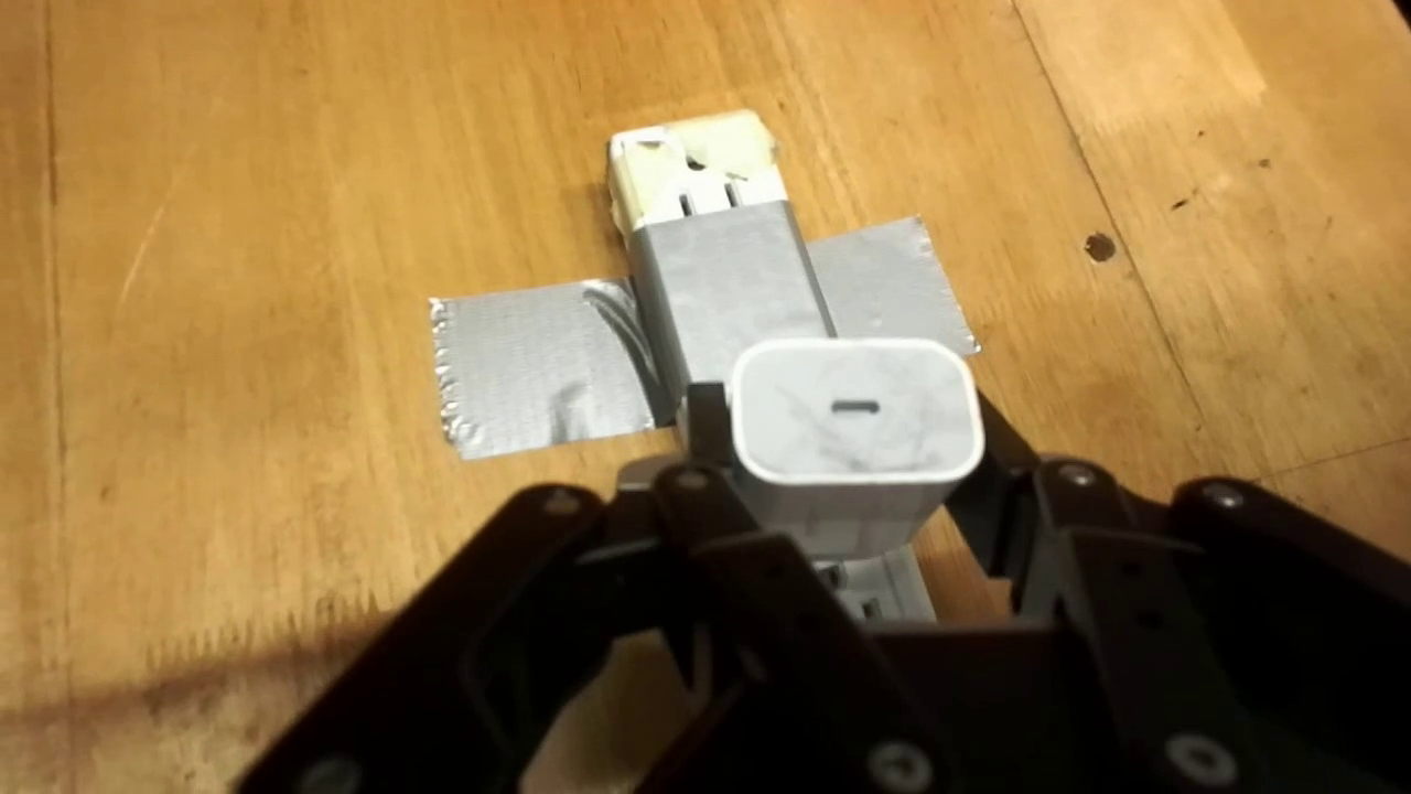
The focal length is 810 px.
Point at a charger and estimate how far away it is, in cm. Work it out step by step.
Pixel: (858, 450)
Endpoints: (731, 453), (984, 439)
Span in the image = sqrt((984 - 731)^2 + (453 - 439)^2) = 253 px
Actual span: about 4.4 cm
Depth = focal length * actual span / span in the image = 810 * 4.4 / 253 = 14.1 cm
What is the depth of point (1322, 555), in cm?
10.4
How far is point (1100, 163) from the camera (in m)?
0.268
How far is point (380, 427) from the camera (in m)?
0.220
